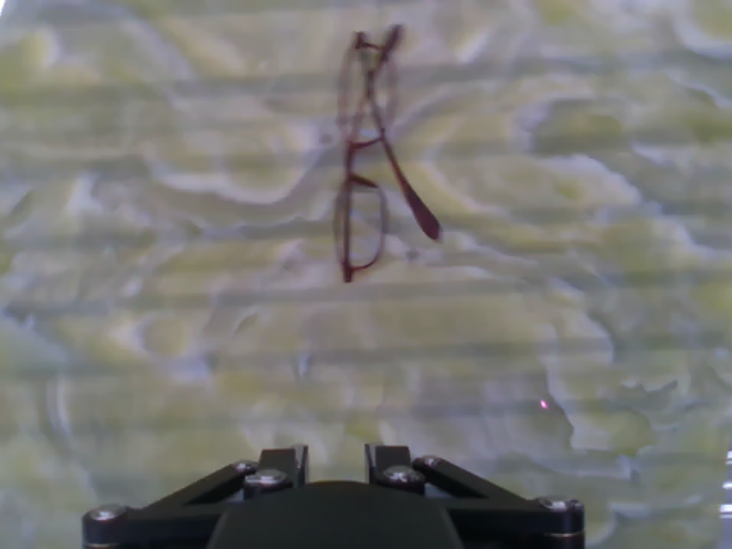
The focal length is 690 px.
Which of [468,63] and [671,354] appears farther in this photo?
[468,63]

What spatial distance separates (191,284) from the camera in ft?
1.157

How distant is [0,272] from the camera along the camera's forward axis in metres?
0.356

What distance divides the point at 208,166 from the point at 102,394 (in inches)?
5.04

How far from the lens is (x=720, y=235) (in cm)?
35.1

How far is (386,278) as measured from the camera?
0.351 metres

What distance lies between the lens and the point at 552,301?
347mm

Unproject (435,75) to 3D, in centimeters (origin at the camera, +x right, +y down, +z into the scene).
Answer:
(3.7, -10.6, 36.7)

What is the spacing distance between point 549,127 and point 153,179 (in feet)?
0.688

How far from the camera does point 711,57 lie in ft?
1.195

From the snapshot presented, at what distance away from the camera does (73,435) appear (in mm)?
342

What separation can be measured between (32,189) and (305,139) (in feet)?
0.483

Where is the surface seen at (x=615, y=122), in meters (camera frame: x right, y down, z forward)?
(0.129, -0.079, 0.361)

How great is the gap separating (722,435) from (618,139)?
153 mm

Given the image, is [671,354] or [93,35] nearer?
[671,354]

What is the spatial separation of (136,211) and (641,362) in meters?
0.267

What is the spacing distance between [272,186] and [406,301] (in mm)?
92

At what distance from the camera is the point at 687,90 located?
36.2cm

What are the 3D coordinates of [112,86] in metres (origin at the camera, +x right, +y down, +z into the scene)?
(-0.138, -0.102, 0.370)

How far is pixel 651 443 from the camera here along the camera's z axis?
0.336m
